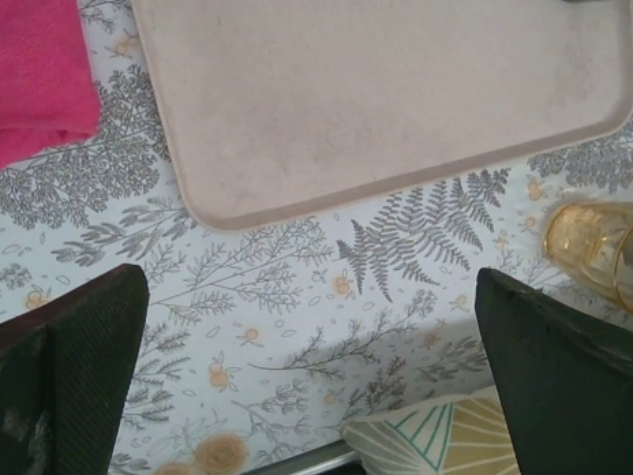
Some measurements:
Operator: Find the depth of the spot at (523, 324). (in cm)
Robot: About 11.8 centimetres
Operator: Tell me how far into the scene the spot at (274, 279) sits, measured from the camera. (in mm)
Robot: About 407 millimetres
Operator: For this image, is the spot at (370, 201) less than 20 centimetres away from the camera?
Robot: No
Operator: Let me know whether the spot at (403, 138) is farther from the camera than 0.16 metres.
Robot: Yes
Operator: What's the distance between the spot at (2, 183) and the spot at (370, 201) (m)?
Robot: About 0.257 metres
